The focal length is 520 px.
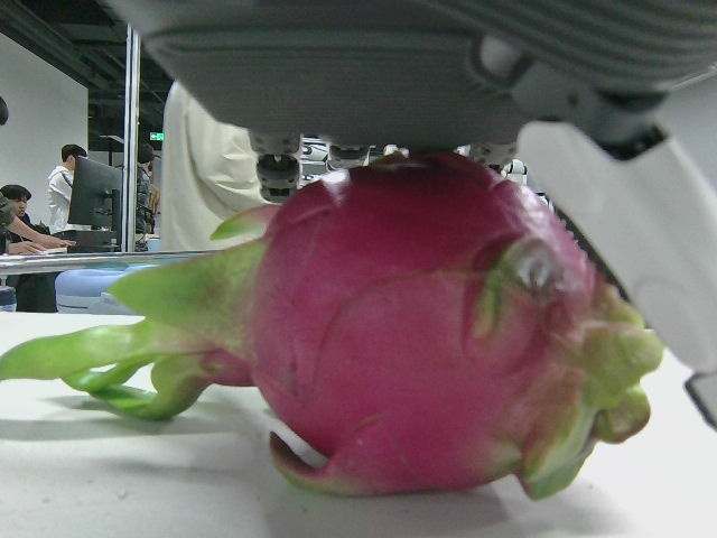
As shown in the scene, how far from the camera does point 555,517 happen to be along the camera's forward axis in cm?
14.7

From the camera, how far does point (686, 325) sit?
0.250 ft

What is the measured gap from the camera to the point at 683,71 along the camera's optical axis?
0.07 meters

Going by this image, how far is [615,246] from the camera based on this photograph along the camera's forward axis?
3.12 inches

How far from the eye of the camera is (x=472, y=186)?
4.80 inches

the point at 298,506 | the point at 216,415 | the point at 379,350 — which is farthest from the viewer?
the point at 216,415

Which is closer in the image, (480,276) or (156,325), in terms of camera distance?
(480,276)

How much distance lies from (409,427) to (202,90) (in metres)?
0.09

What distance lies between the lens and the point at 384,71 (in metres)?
0.09

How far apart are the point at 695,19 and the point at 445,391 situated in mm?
85

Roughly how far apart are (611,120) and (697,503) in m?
0.14

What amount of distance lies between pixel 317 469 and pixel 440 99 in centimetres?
11.2

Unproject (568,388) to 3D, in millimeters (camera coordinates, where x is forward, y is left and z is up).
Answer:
(115, -46, -27)

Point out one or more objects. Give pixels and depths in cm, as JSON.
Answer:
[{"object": "fruit", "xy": [415, 324], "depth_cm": 11.5}]

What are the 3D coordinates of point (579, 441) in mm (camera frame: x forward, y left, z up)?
(115, -49, -39)

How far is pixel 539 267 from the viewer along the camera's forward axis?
0.12 m

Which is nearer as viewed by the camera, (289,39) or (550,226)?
(289,39)

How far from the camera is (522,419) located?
0.409ft
